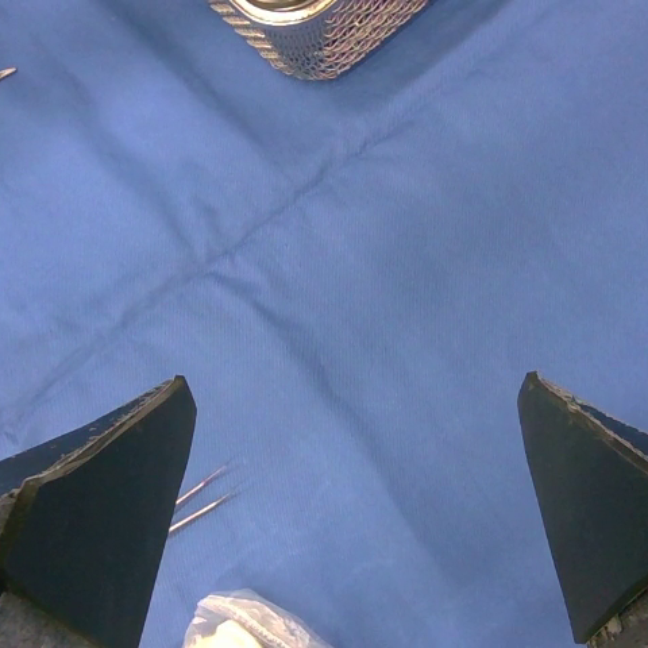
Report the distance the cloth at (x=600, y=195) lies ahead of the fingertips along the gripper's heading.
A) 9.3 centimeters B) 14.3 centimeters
B
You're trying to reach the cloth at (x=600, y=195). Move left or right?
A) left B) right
B
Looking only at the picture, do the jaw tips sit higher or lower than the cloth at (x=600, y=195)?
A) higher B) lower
B
